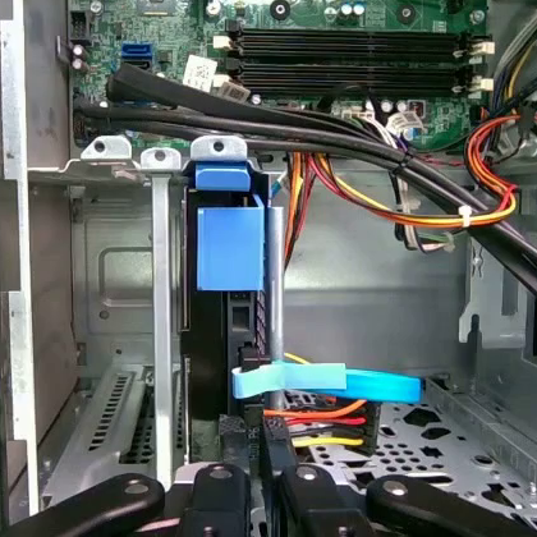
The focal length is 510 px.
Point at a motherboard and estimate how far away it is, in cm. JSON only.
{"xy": [258, 13], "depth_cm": 29.2}
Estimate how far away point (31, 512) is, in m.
0.151
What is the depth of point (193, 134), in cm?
22.6
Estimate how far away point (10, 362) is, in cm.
14.6
